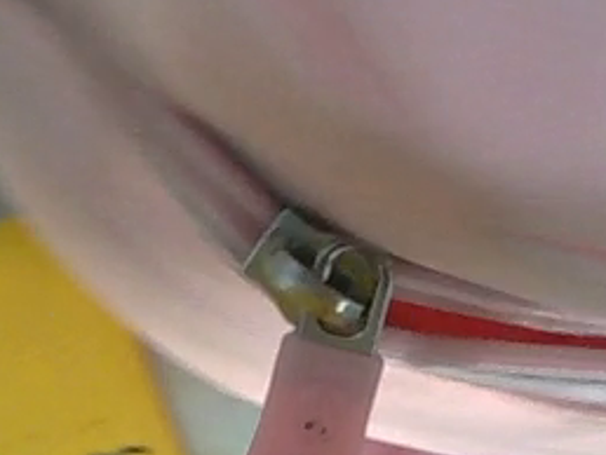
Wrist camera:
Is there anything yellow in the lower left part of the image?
Yes, there is.

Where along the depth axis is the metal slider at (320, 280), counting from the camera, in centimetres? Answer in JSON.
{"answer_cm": 11}

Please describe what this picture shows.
The picture is a blurry close-up of a metal zipper slider with a pink pull tab on pale pink material, with a red strip visible to its right and a yellow object at the lower left.

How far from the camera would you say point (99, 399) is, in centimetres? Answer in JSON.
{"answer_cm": 18}

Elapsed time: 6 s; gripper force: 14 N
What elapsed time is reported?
6 s

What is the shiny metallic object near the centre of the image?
It is a zipper slider.

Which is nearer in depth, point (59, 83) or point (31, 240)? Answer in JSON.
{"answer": "point (59, 83)"}

